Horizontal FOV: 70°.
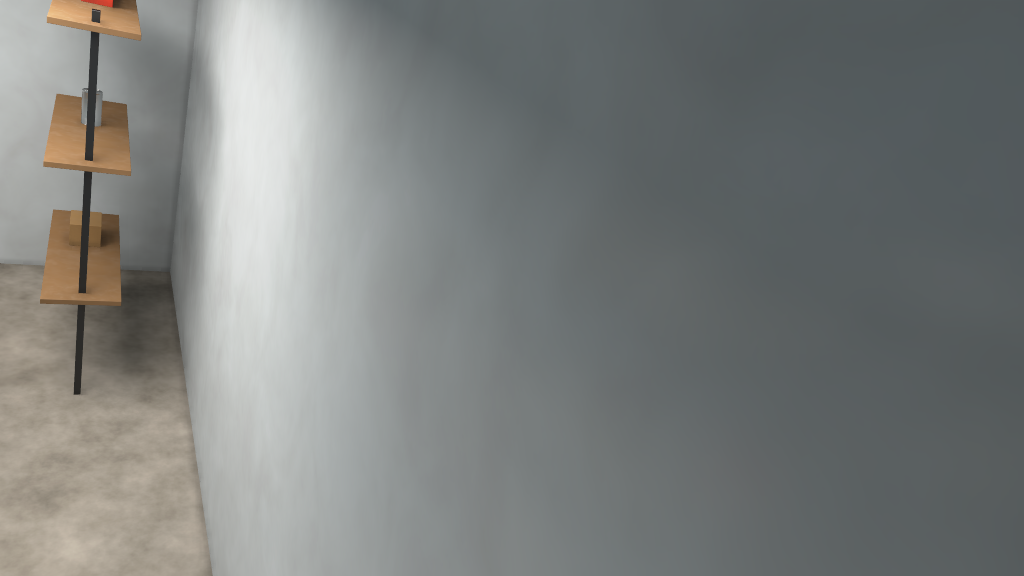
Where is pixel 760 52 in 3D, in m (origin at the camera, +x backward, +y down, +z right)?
(-0.625, -0.202, 0.213)

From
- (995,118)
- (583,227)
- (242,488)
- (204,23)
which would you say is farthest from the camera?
(204,23)

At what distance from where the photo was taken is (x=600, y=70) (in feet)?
2.699

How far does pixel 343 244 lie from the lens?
1.618 m

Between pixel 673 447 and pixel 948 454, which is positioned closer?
pixel 948 454

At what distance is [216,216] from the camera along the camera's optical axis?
3.239 m

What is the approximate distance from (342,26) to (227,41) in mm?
1780

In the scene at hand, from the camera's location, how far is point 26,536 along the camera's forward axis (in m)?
2.824

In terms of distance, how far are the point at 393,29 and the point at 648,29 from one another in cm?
78.3

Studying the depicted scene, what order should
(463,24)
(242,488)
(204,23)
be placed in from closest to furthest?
(463,24)
(242,488)
(204,23)

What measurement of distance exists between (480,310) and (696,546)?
482 millimetres

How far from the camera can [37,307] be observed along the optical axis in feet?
13.573

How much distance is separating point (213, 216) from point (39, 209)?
1820mm

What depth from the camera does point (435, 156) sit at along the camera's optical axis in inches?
47.50

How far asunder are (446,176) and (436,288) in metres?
0.181

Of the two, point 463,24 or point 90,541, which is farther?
point 90,541

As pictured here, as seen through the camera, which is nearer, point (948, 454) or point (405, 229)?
point (948, 454)

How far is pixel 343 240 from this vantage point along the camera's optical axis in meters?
1.619

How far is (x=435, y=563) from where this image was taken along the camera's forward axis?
1137mm

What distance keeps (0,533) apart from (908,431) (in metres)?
3.324

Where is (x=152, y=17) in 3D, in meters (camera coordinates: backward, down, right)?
(-4.140, -1.537, -2.043)

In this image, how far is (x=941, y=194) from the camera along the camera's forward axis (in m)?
0.487

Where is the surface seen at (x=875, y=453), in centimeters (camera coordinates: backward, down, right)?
(-51.9, 11.8, 25.9)
